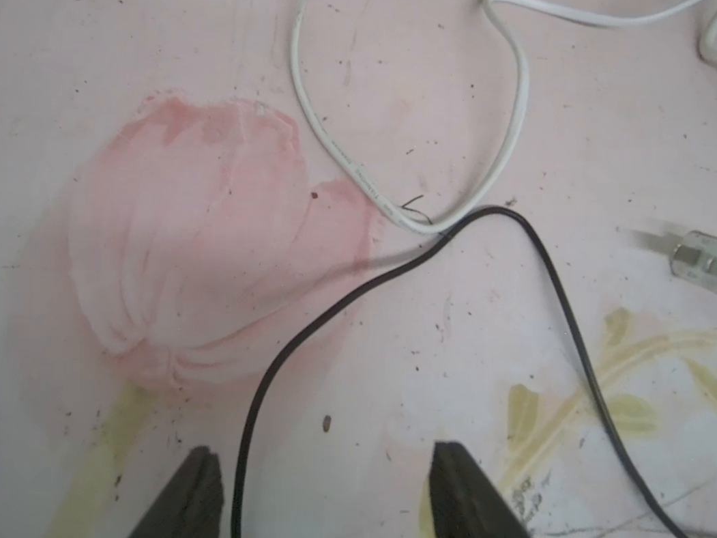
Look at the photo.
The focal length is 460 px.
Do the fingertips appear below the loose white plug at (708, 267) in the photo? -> yes
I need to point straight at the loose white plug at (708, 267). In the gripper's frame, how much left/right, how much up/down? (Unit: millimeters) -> 164mm right, then 21mm down
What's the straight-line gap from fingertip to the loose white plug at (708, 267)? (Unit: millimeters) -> 195mm
